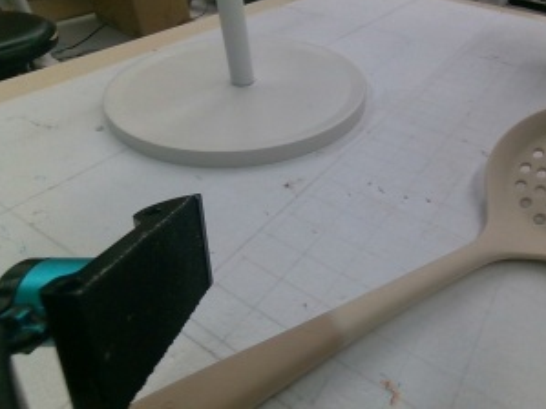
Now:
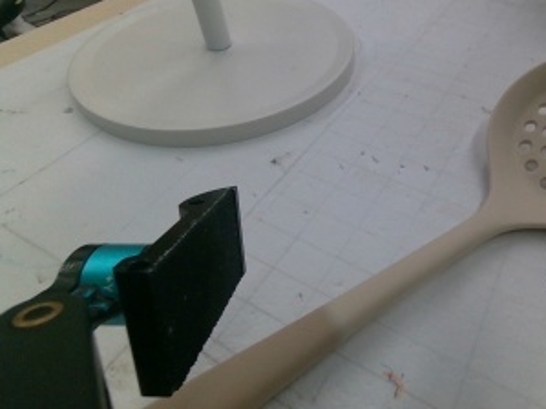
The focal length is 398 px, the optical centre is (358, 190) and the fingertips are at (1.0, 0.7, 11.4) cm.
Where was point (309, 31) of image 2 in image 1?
[325, 76]
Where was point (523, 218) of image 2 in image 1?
[517, 248]
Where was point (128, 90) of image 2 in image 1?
[157, 114]
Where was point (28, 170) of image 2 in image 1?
[58, 178]
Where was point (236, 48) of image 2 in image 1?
[258, 85]
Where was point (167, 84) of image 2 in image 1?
[192, 111]
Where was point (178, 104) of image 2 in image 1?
[201, 129]
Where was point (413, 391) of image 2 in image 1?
[408, 400]
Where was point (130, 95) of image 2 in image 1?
[158, 118]
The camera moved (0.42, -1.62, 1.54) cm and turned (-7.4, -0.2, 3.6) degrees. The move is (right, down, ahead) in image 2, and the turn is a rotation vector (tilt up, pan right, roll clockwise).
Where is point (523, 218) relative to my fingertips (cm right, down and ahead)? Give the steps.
Same point in image 1: (517, 248)
Lens distortion: small
Corrected for the turn = (517, 248) rotated by (7.4, 0.2, -3.6) degrees = (519, 186)
Shift in y = 186 − 218 = -32 px
Pixels from centre = 186 − 190 = -4 px
Depth = (focal length × move down − pixels from centre × move ahead) / shift = (398 × (-1.62) − (-4) × 1.54) / (-32) = (-644.76 − (-6.16)) / (-32) = -638.6 / (-32) = 20.0 cm
Right of the camera = (x − centre x) × depth / focal length = (523 − 358) × 20.0 / 398 = 8.3 cm
Down from the camera = (y − centre y) × depth / focal length = (218 − 190) × 20.0 / 398 = 1.4 cm
Offset = (right, down, depth) − fingertips = (8.3, 1.4, 20.0) − (1.0, 0.7, 11.4) = (7.3, 0.7, 8.6) cm
Would the fingertips close on that exact spot? no
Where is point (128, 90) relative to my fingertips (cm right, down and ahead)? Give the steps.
Same point in image 1: (157, 114)
Lens distortion: small
Corrected for the turn = (157, 114) rotated by (7.4, 0.2, -3.6) degrees = (146, 73)
Shift in x = 146 − 128 = 18 px
Pixels from centre = 146 − 358 = -212 px
Depth = (focal length × move right − pixels from centre × move ahead) / shift = (398 × 0.42 − (-212) × 1.54) / 18 = (167.16 − (-326.48)) / 18 = 493.64 / 18 = 27.4 cm
Right of the camera ≈ -16.0 cm
Down from the camera ≈ -6.9 cm
Offset = (right, down, depth) − fingertips = (-16.0, -6.9, 27.4) − (1.0, 0.7, 11.4) = (-17.0, -7.6, 16.0) cm
Would the fingertips close on that exact spot? no
